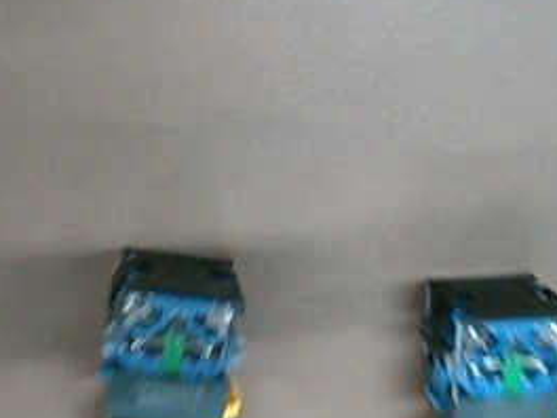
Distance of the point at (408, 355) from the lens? 25.2cm
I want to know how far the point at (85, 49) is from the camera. 20.5cm
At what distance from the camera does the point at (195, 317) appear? 21.0cm
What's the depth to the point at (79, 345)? 23.6cm
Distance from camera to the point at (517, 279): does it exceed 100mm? Yep
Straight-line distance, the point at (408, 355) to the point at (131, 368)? 8.7cm
